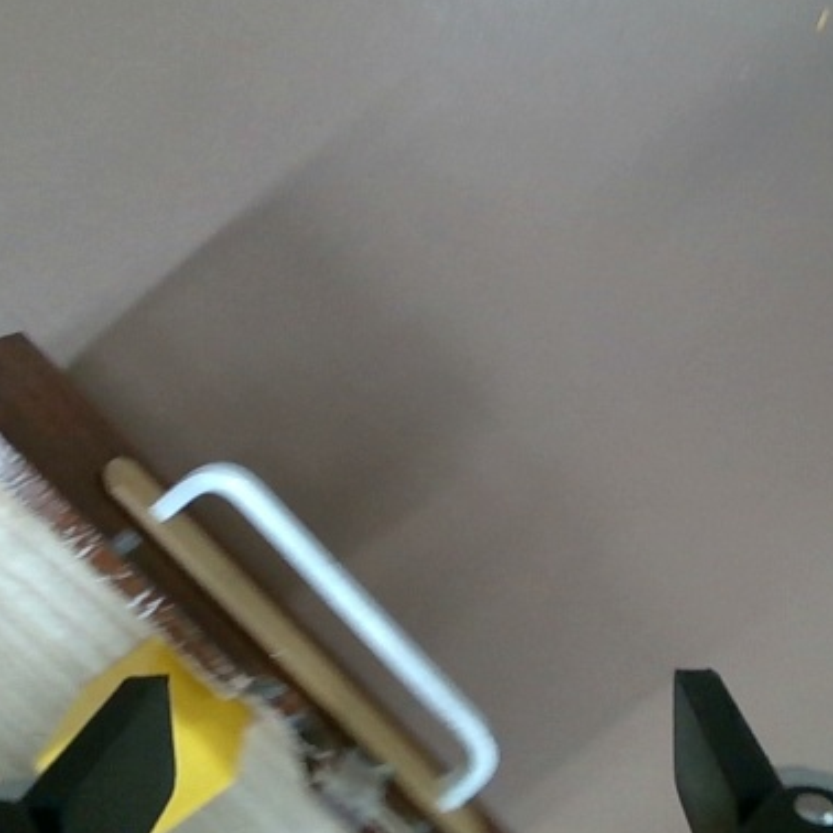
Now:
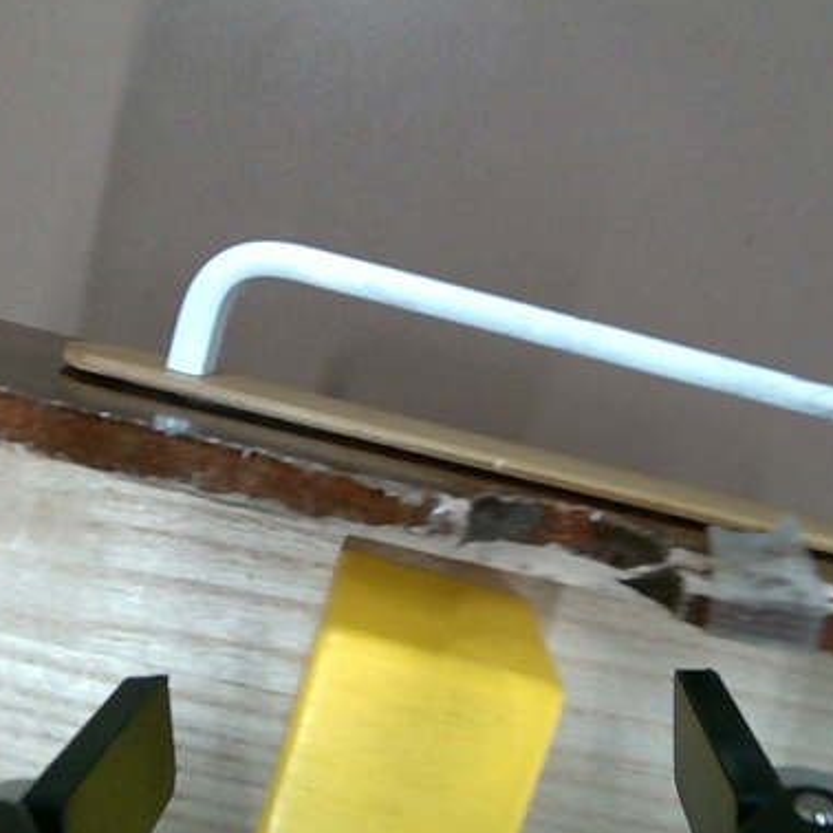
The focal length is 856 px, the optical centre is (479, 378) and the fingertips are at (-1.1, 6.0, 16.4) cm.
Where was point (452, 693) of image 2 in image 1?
[182, 747]
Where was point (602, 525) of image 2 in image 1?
[301, 720]
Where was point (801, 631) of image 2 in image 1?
[352, 823]
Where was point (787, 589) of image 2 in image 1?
[358, 802]
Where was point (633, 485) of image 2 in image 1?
[338, 696]
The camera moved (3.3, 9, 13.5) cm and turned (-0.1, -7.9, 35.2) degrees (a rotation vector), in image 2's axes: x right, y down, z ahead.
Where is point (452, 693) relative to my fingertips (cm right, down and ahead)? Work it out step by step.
Match in image 1: (182, 747)
Lens distortion: small
With the camera's turn undone = (182, 747) rotated by (0.1, 7.9, -35.2) degrees = (559, 806)
Parallax in y = 806 - 693 = 113 px
Pixels from centre = 806 - 378 = 428 px
Depth = (focal length · move down - pixels from centre · move ahead) / parallax = (856 · 9 - 428 · 13.5) / 113 = (7704 - 5778) / 113 = 1926 / 113 = 17.0 cm
Right of the camera = (x - centre x) · depth / focal length = (452 - 479) · 17.0 / 856 = -0.5 cm
Down from the camera = (y - centre y) · depth / focal length = (693 - 378) · 17.0 / 856 = 6.3 cm
Offset = (right, down, depth) - fingertips = (-0.5, 6.3, 17.0) - (-1.1, 6.0, 16.4) = (0.6, 0.3, 0.6) cm
If I closed now, would that point be between the fingertips? maybe
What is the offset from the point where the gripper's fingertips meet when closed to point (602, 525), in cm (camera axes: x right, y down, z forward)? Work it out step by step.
Match in image 1: (301, 720)
Lens distortion: small
With the camera's turn undone = (301, 720) rotated by (0.1, 7.9, -35.2) degrees = (641, 723)
Parallax in y = 723 - 525 = 198 px
Pixels from centre = 723 - 378 = 345 px
Depth = (focal length · move down - pixels from centre · move ahead) / parallax = (856 · 9 - 345 · 13.5) / 198 = (7704 - 4657.5) / 198 = 3046.5 / 198 = 15.4 cm
Right of the camera = (x - centre x) · depth / focal length = (602 - 479) · 15.4 / 856 = 2.2 cm
Down from the camera = (y - centre y) · depth / focal length = (525 - 378) · 15.4 / 856 = 2.6 cm
Offset = (right, down, depth) - fingertips = (2.2, 2.6, 15.4) - (-1.1, 6.0, 16.4) = (3.3, -3.4, -1.0) cm
If I closed now, would that point be between the fingertips? no
